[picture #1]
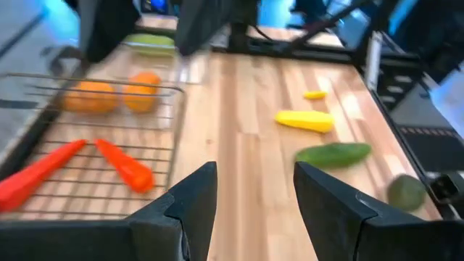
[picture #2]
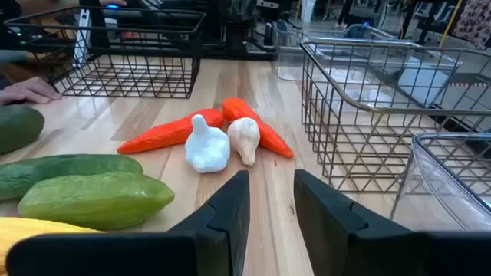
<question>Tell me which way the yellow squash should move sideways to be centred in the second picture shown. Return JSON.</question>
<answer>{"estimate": "right"}</answer>
